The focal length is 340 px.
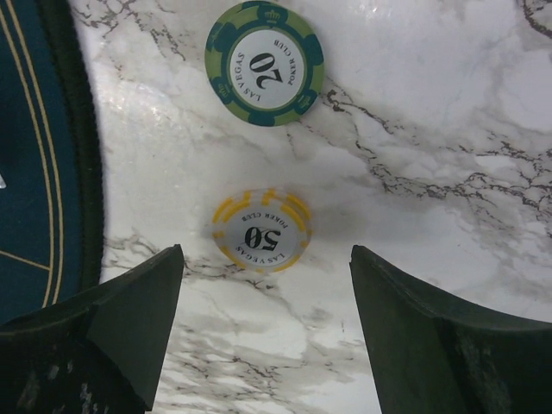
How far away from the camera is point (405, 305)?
0.272ft

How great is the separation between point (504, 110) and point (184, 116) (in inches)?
4.93

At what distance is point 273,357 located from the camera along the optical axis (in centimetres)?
21.0

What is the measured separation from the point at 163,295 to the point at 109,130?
0.241 ft

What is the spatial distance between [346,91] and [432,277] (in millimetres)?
104

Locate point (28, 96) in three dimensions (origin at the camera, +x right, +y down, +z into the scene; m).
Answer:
(-0.099, -0.045, 0.132)

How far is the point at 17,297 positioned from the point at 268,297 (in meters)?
0.14

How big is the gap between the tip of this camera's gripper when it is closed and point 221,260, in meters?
0.04

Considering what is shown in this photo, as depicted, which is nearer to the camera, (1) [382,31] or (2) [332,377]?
(1) [382,31]

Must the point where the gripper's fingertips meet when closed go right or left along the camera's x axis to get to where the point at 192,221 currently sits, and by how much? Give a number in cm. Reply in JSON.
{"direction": "left", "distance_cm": 3.5}

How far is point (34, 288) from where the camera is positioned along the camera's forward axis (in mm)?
186

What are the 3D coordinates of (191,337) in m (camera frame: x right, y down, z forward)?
(-0.053, 0.078, 0.205)

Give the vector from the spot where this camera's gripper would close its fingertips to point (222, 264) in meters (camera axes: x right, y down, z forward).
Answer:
(-0.023, 0.009, 0.026)

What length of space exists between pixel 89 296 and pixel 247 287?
3.87 inches

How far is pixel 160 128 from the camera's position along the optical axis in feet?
0.46

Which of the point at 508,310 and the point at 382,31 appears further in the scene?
the point at 508,310

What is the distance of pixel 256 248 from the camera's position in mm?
164

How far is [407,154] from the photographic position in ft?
0.46

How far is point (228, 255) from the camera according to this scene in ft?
0.55

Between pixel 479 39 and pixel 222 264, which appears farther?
pixel 222 264

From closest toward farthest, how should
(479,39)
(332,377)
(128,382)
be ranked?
(128,382)
(479,39)
(332,377)

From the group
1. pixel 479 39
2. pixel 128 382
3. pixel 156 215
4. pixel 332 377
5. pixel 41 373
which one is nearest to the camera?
pixel 41 373

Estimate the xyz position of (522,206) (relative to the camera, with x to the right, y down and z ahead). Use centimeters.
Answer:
(10.8, -0.1, 14.8)

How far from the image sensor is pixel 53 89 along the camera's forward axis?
129 millimetres

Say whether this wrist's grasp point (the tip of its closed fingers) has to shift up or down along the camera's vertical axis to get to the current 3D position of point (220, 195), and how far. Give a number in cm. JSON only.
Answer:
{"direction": "up", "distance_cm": 2.6}

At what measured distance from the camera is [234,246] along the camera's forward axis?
0.539 feet
